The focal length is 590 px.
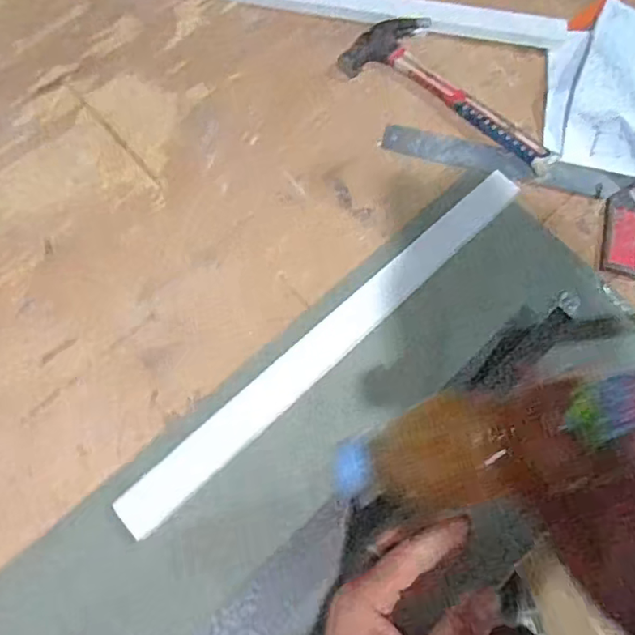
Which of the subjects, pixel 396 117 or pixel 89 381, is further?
pixel 396 117

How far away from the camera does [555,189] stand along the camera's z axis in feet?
2.057

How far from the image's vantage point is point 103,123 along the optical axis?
2.205 ft

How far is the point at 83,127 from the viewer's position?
0.670 m

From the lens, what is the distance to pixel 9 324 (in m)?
0.604

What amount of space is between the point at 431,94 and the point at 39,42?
1.558 feet

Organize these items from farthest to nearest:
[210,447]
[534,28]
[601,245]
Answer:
[534,28]
[601,245]
[210,447]

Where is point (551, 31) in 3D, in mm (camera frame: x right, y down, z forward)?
(283, -346, 670)

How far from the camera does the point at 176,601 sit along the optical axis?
1.706ft

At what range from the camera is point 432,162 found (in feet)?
2.105

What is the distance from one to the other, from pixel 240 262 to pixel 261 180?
0.100 m

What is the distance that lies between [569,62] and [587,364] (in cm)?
35.6

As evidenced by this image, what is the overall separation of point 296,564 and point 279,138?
0.441m

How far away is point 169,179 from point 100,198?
75 mm

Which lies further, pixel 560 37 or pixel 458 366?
pixel 560 37

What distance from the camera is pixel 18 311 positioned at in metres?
0.608

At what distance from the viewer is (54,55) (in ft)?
2.303

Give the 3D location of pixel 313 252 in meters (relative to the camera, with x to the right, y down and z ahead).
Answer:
(-0.003, -0.070, 0.622)

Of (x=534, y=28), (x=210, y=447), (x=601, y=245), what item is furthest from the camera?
(x=534, y=28)

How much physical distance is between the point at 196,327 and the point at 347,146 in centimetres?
26.3

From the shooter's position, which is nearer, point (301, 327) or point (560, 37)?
point (301, 327)

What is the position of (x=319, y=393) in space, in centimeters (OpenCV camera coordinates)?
(0.3, 7.0, 55.8)

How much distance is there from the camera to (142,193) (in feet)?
2.126
